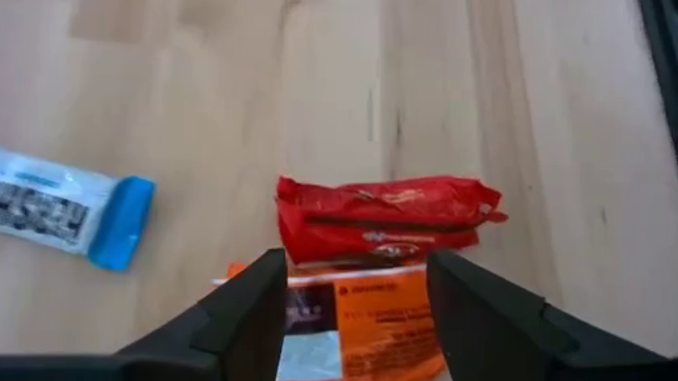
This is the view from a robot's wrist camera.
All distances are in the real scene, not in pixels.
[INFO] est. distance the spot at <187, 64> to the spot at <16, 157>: 0.073 m
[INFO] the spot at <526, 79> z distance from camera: 0.202 m
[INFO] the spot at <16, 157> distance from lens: 0.141 m
